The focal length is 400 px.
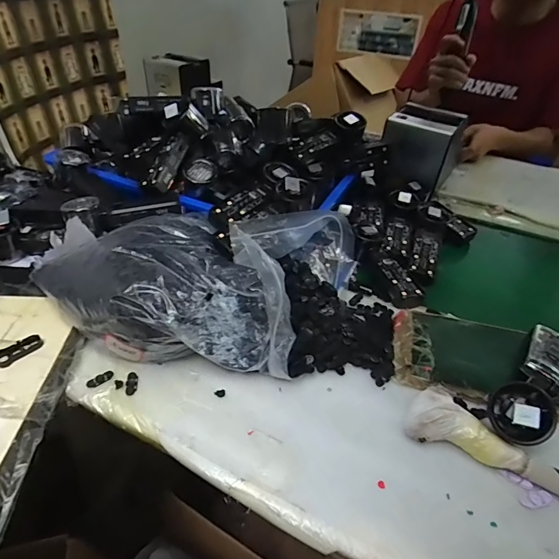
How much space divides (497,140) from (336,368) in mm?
845

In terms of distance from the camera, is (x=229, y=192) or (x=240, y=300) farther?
(x=229, y=192)

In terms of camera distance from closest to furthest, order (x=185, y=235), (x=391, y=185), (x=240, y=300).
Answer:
(x=240, y=300) → (x=185, y=235) → (x=391, y=185)

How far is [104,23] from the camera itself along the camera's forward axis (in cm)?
96.9

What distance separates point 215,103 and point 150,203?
9.84 inches

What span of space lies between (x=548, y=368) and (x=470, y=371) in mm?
78

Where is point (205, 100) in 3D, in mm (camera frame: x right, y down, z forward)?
(-135, -327, 731)

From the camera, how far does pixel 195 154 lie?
0.668 metres

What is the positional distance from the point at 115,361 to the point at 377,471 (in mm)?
320

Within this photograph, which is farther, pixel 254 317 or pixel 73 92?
pixel 73 92

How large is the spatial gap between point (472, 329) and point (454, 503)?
21.7cm

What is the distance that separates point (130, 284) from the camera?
444 mm

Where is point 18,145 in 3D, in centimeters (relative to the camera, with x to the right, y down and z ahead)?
(-56.1, -28.7, 85.1)

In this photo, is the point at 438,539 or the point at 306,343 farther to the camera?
the point at 306,343

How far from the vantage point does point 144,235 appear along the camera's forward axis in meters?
0.513

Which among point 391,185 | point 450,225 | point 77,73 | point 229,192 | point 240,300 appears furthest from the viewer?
point 77,73

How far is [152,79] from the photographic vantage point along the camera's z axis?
1136mm

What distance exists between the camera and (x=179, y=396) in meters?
0.448

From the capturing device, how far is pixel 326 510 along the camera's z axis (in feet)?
1.206

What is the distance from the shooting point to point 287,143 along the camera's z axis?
2.263 ft

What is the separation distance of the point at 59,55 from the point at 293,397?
3.128ft

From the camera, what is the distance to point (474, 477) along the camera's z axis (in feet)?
1.291

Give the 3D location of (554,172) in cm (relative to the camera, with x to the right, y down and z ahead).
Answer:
(62.4, -24.3, 92.4)
